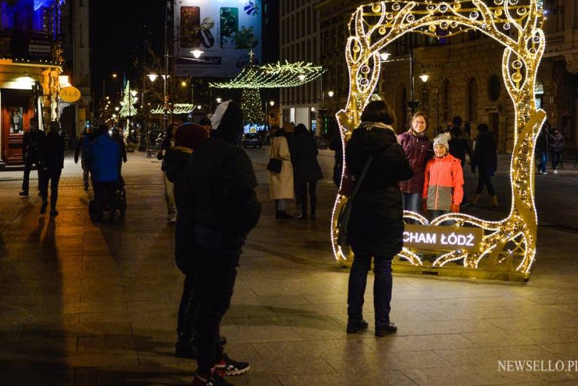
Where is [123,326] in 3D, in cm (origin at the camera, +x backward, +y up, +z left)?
(-724, -111, 137)

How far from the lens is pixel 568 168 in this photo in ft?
110

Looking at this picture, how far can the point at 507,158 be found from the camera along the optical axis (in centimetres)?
4230

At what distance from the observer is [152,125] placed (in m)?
70.4

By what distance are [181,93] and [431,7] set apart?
68957mm

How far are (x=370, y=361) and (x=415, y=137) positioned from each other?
5.48 m

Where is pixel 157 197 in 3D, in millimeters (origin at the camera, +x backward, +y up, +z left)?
(-20798, -106, 3135)

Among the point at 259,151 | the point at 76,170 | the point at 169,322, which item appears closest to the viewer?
the point at 169,322

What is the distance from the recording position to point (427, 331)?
23.2 ft

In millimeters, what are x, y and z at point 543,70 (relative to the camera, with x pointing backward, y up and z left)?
(-42363, 5984, -12437)

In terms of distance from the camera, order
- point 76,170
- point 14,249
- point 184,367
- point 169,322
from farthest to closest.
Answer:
point 76,170 → point 14,249 → point 169,322 → point 184,367

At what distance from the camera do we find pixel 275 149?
15829 mm

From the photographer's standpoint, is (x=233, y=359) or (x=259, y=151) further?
(x=259, y=151)

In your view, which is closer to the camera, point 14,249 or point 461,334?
point 461,334

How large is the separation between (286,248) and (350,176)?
4.60m

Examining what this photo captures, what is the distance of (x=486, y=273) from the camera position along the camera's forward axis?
9412 millimetres

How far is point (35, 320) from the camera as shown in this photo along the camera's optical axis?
7458mm

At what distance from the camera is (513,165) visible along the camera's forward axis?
9.64m

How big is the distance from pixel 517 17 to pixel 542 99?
34.4 m

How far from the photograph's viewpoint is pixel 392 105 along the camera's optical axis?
204 ft

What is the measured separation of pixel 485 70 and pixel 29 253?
4013 centimetres

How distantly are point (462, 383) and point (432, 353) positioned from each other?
737 mm

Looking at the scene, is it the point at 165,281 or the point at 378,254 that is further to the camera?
the point at 165,281
